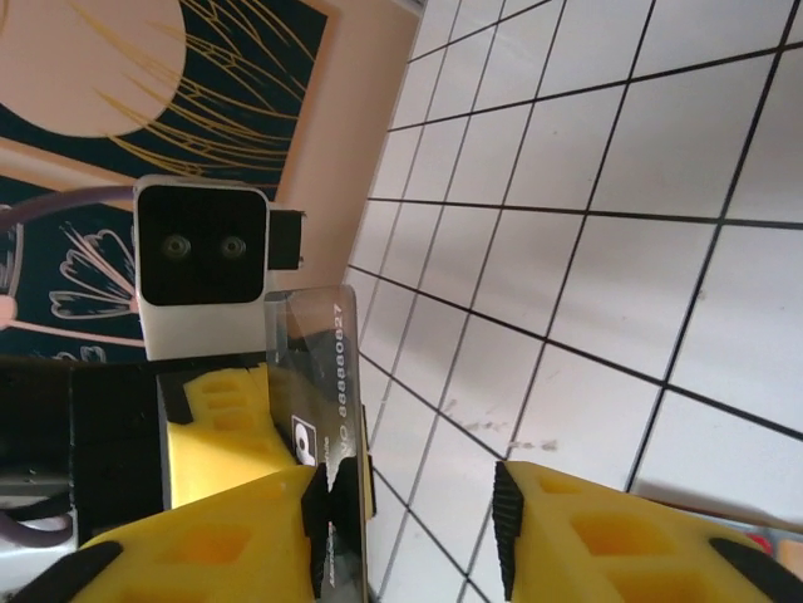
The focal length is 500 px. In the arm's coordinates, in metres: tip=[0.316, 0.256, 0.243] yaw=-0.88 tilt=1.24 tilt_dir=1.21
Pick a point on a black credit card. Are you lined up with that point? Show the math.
Black credit card: at (334, 402)
Where the gripper would land if lowered vertically: right of the picture
Gap right in the picture ≈ -0.001 m
Gap up in the picture ≈ 0.014 m
Picture right, in the arm's axes = (cos(yaw), sin(yaw)) = (cos(-0.88), sin(-0.88)) = (0.637, -0.771)
Picture up, in the arm's axes = (-sin(yaw), cos(yaw)) = (0.771, 0.637)
Move = gap right × picture right + gap up × picture up = -0.001 × (0.637, -0.771) + 0.014 × (0.771, 0.637) = (0.010, 0.010) m
New position = tip + move = (0.316, 0.256) + (0.010, 0.010) = (0.326, 0.266) m
Length of the move = √(0.010² + 0.010²) = 0.014 m
Lined up (within 0.02 m)? 0.014 < 0.02, so yes
